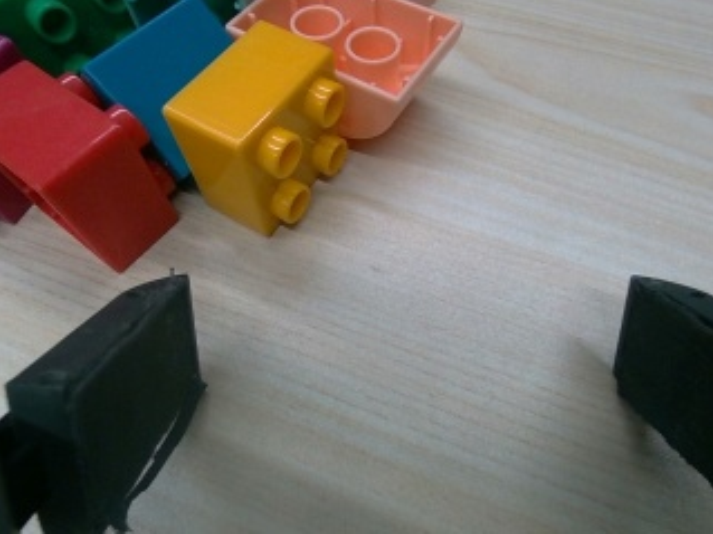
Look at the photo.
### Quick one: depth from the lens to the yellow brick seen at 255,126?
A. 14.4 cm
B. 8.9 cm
B

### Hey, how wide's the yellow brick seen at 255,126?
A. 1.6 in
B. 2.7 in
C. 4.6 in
A

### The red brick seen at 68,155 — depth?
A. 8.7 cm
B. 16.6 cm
A

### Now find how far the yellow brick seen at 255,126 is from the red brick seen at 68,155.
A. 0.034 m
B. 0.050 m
A

